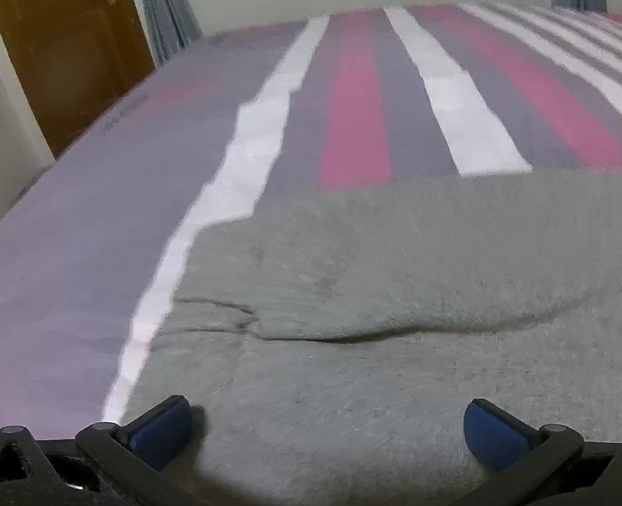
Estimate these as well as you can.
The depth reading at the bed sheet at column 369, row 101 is 38.5 cm.
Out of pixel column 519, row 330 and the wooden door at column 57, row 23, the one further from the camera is the wooden door at column 57, row 23.
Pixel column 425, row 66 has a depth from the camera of 45.3 cm.
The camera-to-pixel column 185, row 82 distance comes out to 62.1 cm.
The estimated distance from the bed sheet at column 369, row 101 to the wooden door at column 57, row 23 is 205.6 cm.
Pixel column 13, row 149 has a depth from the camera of 185.2 cm.
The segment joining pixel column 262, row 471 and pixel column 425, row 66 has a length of 47.1 cm.
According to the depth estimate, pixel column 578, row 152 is 26.3 cm from the camera.
